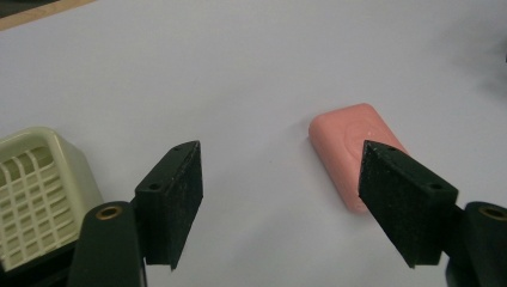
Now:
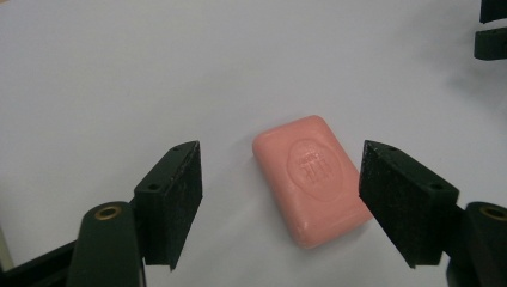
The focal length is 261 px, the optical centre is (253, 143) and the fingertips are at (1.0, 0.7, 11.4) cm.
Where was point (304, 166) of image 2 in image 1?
[359, 142]
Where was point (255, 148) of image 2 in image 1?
[312, 128]
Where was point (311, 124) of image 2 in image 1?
[363, 110]
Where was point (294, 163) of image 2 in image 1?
[350, 139]
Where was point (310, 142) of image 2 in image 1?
[363, 124]
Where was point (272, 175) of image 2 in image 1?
[330, 148]
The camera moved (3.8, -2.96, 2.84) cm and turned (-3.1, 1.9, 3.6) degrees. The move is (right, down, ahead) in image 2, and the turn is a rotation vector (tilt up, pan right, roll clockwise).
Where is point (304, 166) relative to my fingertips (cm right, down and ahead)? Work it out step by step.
Same point in image 1: (359, 142)
Lens distortion: small
With the camera's turn undone = (359, 142) rotated by (3.1, -1.9, -3.6) degrees = (349, 122)
Parallax in x = 349 - 304 = 45 px
Pixels from centre = 349 - 253 = 96 px
Depth = (focal length · move right - pixels from centre · move ahead) / parallax = (261 · 3.8 - 96 · 2.84) / 45 = (991.8 - 272.64) / 45 = 719.16 / 45 = 16.0 cm
Right of the camera = (x - centre x) · depth / focal length = (304 - 253) · 16.0 / 261 = 3.1 cm
Down from the camera = (y - centre y) · depth / focal length = (166 - 143) · 16.0 / 261 = 1.4 cm
Offset = (right, down, depth) - fingertips = (3.1, 1.4, 16.0) - (1.0, 0.7, 11.4) = (2.1, 0.7, 4.6) cm
Would the fingertips close on that exact spot? no
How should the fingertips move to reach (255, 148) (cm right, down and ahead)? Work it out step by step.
Same point in image 1: (312, 128)
Lens distortion: small
With the camera's turn undone = (312, 128) rotated by (3.1, -1.9, -3.6) degrees = (302, 111)
Parallax in x = 302 - 255 = 47 px
Pixels from centre = 302 - 253 = 49 px
Depth = (focal length · move right - pixels from centre · move ahead) / parallax = (261 · 3.8 - 49 · 2.84) / 47 = (991.8 - 139.16) / 47 = 852.64 / 47 = 18.1 cm
Right of the camera = (x - centre x) · depth / focal length = (255 - 253) · 18.1 / 261 = 0.1 cm
Down from the camera = (y - centre y) · depth / focal length = (148 - 143) · 18.1 / 261 = 0.3 cm
Offset = (right, down, depth) - fingertips = (0.1, 0.3, 18.1) - (1.0, 0.7, 11.4) = (-0.9, -0.4, 6.7) cm
Would the fingertips close on that exact spot? no
